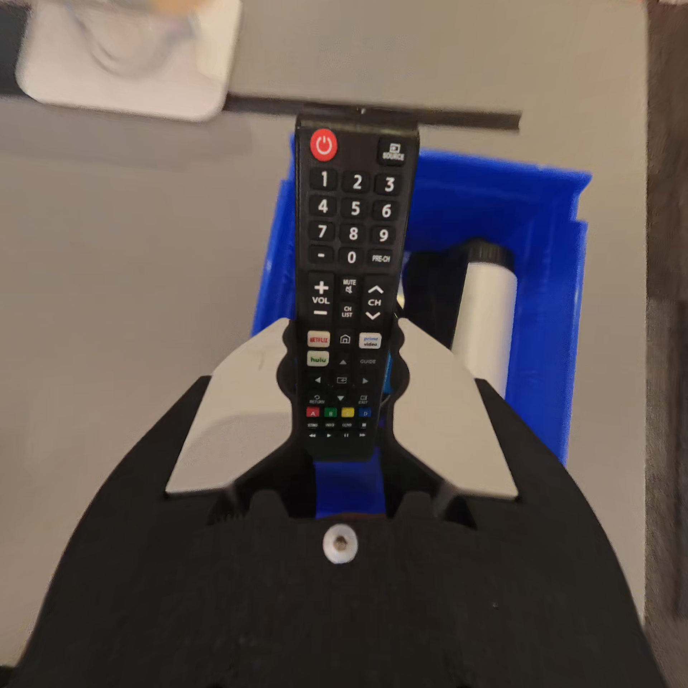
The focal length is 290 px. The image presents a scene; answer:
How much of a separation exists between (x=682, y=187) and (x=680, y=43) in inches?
21.35

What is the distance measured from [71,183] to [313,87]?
0.929 feet

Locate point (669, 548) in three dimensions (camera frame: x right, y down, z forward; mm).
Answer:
(1018, 638, 902)

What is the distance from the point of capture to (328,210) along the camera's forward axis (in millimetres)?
105

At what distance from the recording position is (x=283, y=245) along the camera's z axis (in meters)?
0.210

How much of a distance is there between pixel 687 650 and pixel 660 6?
7.129 ft

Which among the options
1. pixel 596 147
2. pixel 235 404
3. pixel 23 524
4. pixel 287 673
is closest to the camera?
pixel 287 673

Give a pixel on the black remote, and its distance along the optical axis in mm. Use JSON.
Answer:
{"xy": [352, 260], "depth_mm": 113}

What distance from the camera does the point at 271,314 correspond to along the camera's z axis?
205 millimetres

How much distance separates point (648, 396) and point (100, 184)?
1444 millimetres

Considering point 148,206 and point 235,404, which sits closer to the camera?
point 235,404

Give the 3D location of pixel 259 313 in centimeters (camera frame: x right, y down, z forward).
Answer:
(-5.7, -2.1, 19.5)

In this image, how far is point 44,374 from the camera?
11.61 inches

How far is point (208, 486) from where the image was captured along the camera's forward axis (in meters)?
0.062

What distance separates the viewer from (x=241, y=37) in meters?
0.326

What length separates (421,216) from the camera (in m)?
0.266

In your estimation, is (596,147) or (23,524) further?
(596,147)

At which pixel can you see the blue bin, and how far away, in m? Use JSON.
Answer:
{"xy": [543, 297], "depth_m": 0.220}

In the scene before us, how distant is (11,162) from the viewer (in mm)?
315
